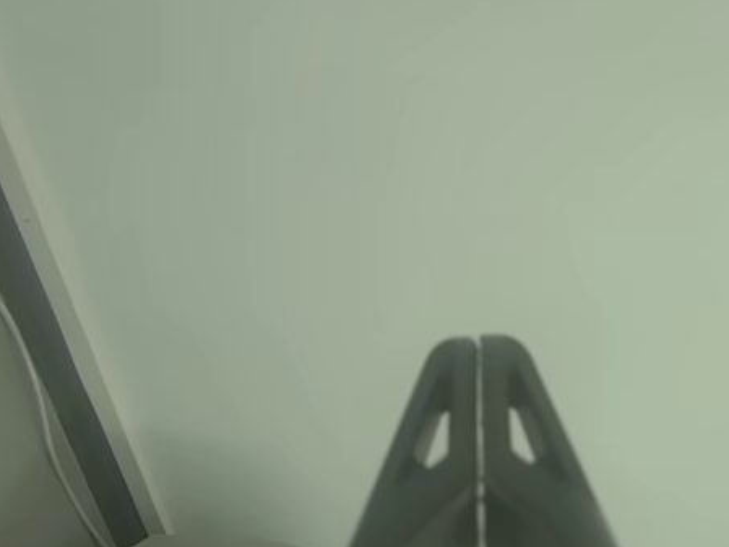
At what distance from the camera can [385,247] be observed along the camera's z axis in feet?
2.391

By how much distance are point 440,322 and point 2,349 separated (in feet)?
1.412

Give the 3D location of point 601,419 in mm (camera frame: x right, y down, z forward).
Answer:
(241, 148, 777)

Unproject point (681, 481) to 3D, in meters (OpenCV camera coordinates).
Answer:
(0.336, 0.221, 0.796)

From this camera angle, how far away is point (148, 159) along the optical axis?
0.732 metres

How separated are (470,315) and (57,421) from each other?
473 mm

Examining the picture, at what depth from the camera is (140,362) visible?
858 mm

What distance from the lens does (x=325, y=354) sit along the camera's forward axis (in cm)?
80.3

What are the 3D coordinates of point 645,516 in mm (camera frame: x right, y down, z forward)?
(309, 268, 829)

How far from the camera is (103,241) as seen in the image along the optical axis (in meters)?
0.789

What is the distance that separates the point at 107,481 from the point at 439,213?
52.4cm

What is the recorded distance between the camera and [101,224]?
30.68 inches

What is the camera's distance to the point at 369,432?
843mm

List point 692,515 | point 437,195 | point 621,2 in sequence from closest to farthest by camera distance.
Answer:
point 621,2 < point 437,195 < point 692,515

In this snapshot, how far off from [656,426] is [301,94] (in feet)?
1.539

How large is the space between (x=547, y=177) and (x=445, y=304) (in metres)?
0.159

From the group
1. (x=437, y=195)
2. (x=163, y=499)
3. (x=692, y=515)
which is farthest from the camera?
(x=163, y=499)

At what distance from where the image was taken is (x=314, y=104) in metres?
0.673

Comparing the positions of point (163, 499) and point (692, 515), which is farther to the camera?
point (163, 499)

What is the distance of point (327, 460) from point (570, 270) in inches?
13.92

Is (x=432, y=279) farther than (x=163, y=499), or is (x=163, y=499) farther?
(x=163, y=499)

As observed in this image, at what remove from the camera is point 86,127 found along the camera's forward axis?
72.9 cm
